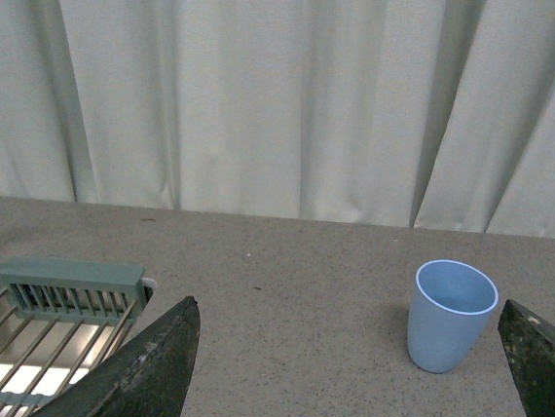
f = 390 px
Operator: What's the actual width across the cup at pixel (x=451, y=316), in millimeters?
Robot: 73
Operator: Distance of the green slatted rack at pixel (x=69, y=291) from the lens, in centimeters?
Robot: 50.3
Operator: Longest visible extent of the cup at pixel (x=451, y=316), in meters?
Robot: 0.120
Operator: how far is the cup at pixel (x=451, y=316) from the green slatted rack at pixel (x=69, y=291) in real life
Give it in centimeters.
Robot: 46.8
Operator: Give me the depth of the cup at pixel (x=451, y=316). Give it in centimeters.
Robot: 35.2
